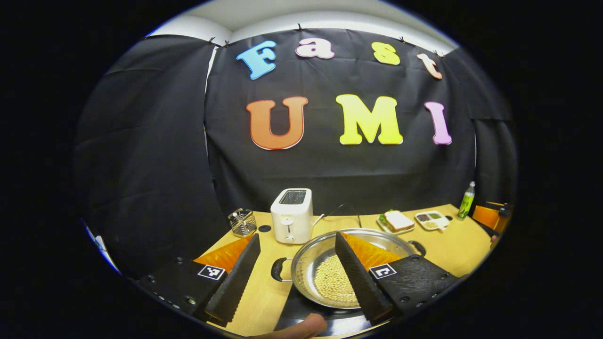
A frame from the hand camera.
Looking through the camera, the surface at <334, 150> is about 706 millimeters away.
Looking through the camera, the surface at <259, 106> is about 692 millimeters away.
Looking through the camera, the surface at <420, 187> is about 663 millimeters away.
Looking through the camera, the surface at <230, 68> is about 664 millimeters away.
Looking through the camera, the surface at <262, 194> is about 766 millimeters away.
Looking through the camera, the surface at <272, 112> is about 702 millimeters away.
The distance from the surface at <272, 112> to the surface at <420, 187> is 949 millimeters.
The camera sees the surface at <197, 181> at a depth of 632 millimeters.
